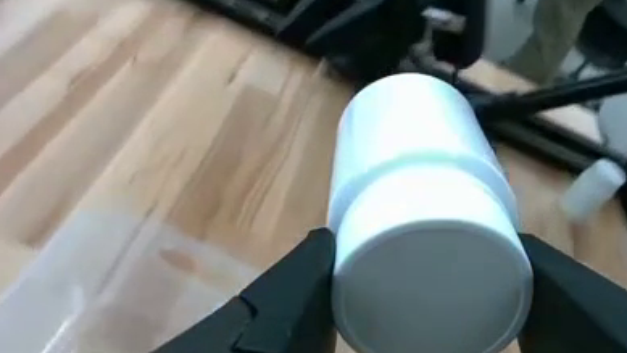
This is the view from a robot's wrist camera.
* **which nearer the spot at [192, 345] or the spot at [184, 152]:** The spot at [192, 345]
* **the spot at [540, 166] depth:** 622 mm
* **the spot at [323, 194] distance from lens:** 473 mm
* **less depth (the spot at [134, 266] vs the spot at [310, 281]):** The spot at [310, 281]
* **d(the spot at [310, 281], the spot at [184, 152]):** 388 mm
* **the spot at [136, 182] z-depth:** 419 mm
